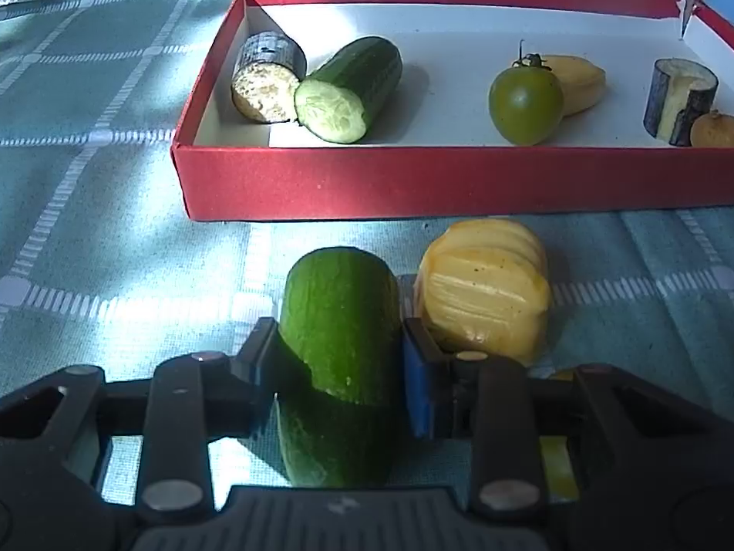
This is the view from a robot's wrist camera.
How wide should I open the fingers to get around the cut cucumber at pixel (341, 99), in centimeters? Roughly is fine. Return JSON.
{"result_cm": 3}
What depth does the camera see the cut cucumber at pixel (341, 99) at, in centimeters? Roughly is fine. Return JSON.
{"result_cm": 23}
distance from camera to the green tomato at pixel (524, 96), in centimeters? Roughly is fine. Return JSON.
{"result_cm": 23}
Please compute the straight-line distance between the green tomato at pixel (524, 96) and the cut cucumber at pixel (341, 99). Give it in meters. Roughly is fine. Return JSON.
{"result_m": 0.08}
